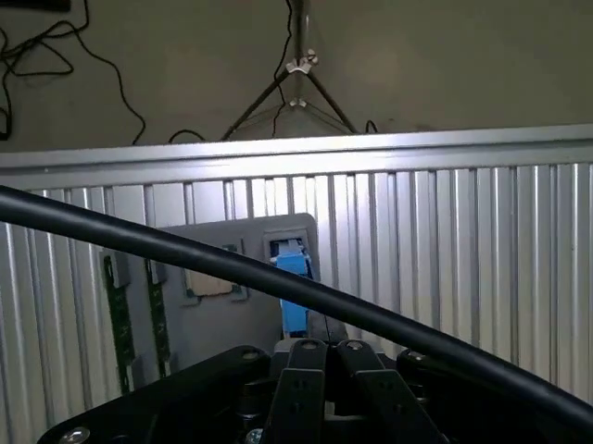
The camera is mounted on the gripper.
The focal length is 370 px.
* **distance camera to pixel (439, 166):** 0.357 m.
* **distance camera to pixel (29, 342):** 0.365 m.
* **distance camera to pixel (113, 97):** 1.185 m.
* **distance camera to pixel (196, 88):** 1.191 m.
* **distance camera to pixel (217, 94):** 1.193 m.
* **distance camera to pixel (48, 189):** 0.355 m.
